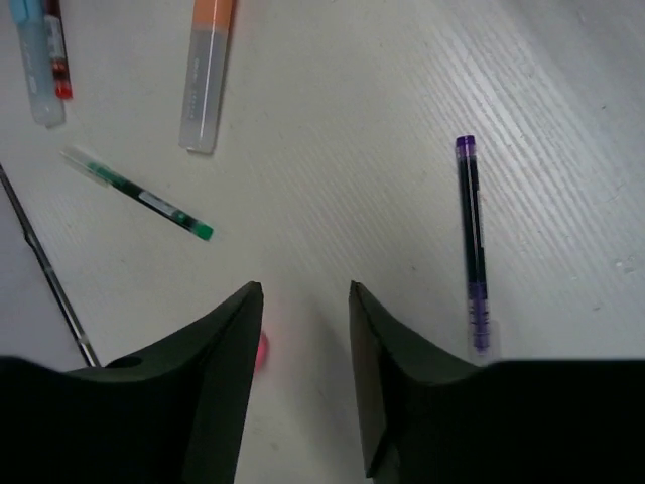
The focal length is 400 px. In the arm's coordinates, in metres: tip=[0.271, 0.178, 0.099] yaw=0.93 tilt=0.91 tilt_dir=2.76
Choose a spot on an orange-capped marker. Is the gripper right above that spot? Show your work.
Orange-capped marker: pixel (207, 76)
Spot straight below the gripper: (358, 273)
Gap right in the image: about -0.093 m
Gap up in the image: about 0.120 m
Image right, in the arm's axes = (cos(yaw), sin(yaw)) = (cos(0.93), sin(0.93)) = (0.598, 0.802)
Image up, in the arm's axes = (-sin(yaw), cos(yaw)) = (-0.802, 0.598)
Move = gap right * image right + gap up * image up = -0.093 * (0.598, 0.802) + 0.120 * (-0.802, 0.598) = (-0.152, -0.003) m
New position = tip + move = (0.271, 0.178) + (-0.152, -0.003) = (0.119, 0.175) m
Distance to move = sqrt((-0.152)^2 + (-0.003)^2) = 0.152 m
Lined up (within 0.02 m)? 0.152 >= 0.02, so no
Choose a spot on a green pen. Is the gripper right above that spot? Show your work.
Green pen: pixel (136, 195)
Spot straight below the gripper: (358, 273)
Gap right in the image: about -0.158 m
Gap up in the image: about 0.049 m
Image right, in the arm's axes = (cos(yaw), sin(yaw)) = (cos(0.93), sin(0.93)) = (0.598, 0.802)
Image up, in the arm's axes = (-sin(yaw), cos(yaw)) = (-0.802, 0.598)
Move = gap right * image right + gap up * image up = -0.158 * (0.598, 0.802) + 0.049 * (-0.802, 0.598) = (-0.134, -0.097) m
New position = tip + move = (0.271, 0.178) + (-0.134, -0.097) = (0.137, 0.081) m
Distance to move = sqrt((-0.134)^2 + (-0.097)^2) = 0.165 m
Lined up (within 0.02 m)? 0.165 >= 0.02, so no
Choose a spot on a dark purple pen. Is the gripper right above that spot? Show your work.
Dark purple pen: pixel (471, 243)
Spot straight below the gripper: (358, 273)
Gap right in the image: about 0.062 m
Gap up in the image: about 0.019 m
Image right, in the arm's axes = (cos(yaw), sin(yaw)) = (cos(0.93), sin(0.93)) = (0.598, 0.802)
Image up, in the arm's axes = (-sin(yaw), cos(yaw)) = (-0.802, 0.598)
Move = gap right * image right + gap up * image up = 0.062 * (0.598, 0.802) + 0.019 * (-0.802, 0.598) = (0.022, 0.061) m
New position = tip + move = (0.271, 0.178) + (0.022, 0.061) = (0.293, 0.239) m
Distance to move = sqrt(0.022^2 + 0.061^2) = 0.065 m
Lined up (within 0.02 m)? 0.065 >= 0.02, so no
